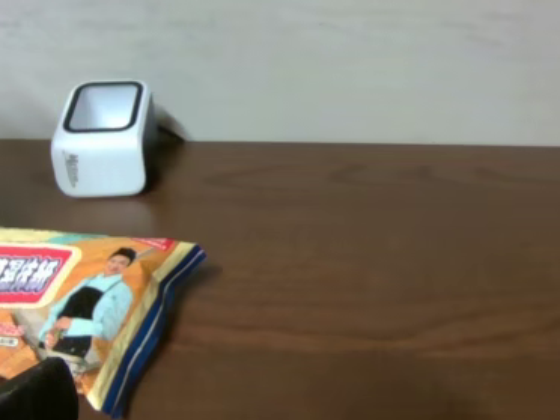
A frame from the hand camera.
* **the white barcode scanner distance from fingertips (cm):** 44.0
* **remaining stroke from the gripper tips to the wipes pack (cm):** 18.1
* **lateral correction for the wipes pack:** left
